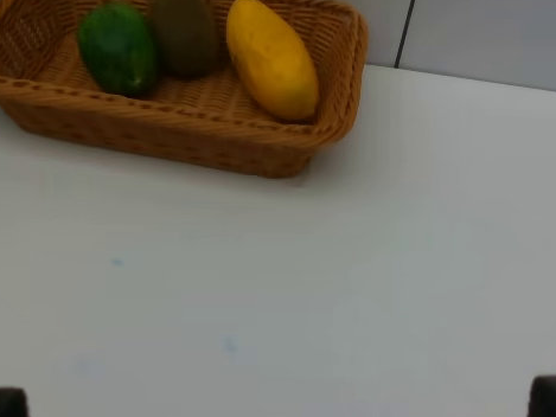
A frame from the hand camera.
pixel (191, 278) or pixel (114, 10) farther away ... Pixel (114, 10)
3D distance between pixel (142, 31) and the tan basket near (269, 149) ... 15.7 cm
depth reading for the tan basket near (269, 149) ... 52.8 cm
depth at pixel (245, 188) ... 55.7 cm
